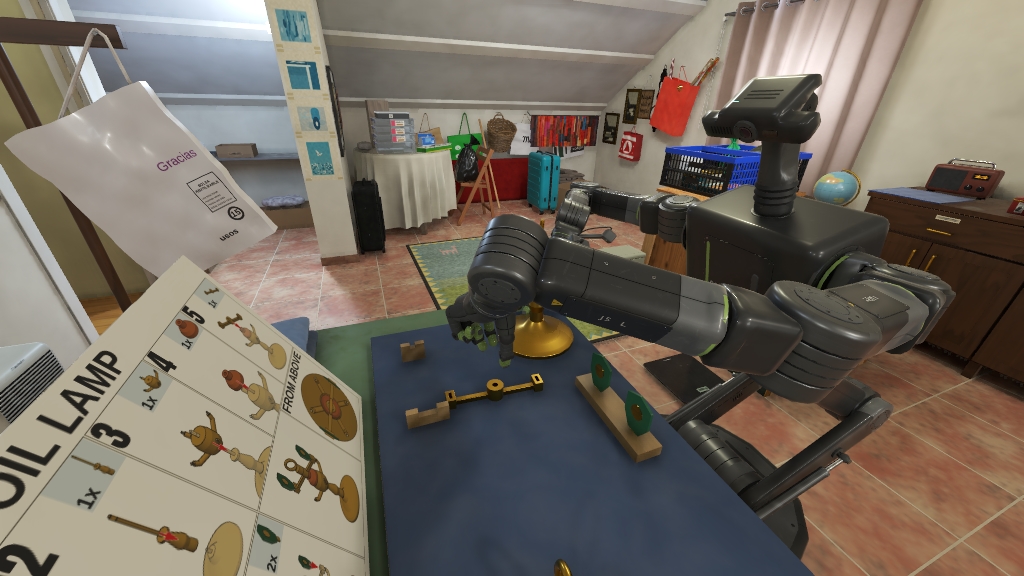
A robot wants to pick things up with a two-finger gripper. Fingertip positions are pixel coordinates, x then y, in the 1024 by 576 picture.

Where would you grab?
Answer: [[390, 357], [437, 355]]

